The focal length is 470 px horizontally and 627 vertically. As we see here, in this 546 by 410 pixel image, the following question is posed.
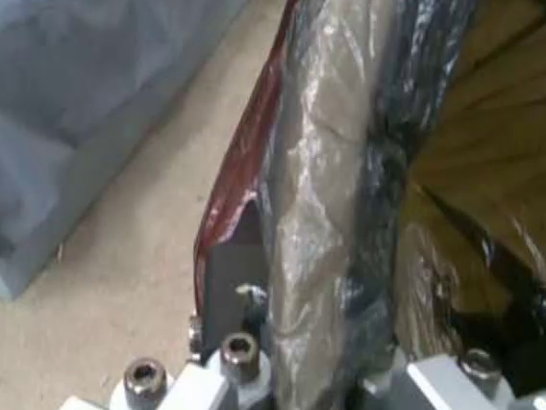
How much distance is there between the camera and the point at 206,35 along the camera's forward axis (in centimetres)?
87.4

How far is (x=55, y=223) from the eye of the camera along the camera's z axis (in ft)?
2.059

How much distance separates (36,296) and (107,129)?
20.6 cm

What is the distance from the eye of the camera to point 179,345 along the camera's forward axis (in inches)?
21.79

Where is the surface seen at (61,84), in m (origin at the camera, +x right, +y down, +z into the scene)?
(-0.242, -0.104, 0.519)

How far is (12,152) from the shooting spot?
446 millimetres

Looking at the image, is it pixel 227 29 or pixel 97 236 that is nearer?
pixel 97 236

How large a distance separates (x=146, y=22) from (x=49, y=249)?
10.70 inches

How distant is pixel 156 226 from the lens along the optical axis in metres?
0.660

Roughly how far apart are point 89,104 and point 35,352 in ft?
0.790

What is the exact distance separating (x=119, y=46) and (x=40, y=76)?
12.9 centimetres

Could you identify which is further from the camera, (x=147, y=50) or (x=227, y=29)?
(x=227, y=29)

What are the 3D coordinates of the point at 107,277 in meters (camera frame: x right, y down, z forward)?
(-0.221, 0.073, 0.611)

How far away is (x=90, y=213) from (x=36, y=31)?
253mm

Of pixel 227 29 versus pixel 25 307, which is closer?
pixel 25 307

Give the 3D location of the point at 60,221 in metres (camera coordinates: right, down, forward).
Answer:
(-0.298, 0.017, 0.633)

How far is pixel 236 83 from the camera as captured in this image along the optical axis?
85.4 cm

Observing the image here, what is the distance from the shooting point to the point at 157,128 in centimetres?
79.0

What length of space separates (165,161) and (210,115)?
106 mm

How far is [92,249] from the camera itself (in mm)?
643

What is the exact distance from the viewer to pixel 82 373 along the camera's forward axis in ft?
1.736
